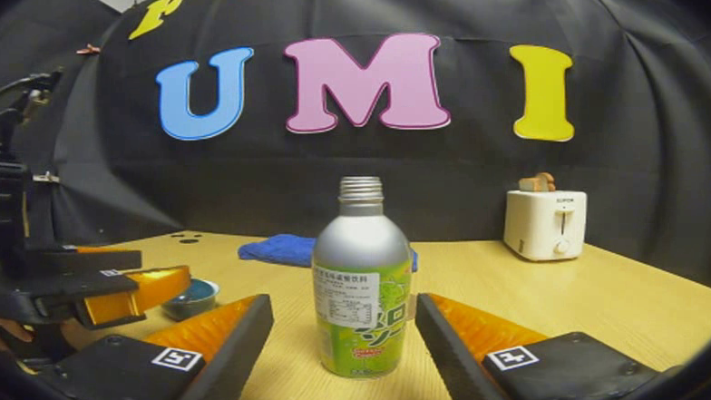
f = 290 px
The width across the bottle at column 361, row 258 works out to 6 cm.
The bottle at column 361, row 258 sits 16 cm from the camera.
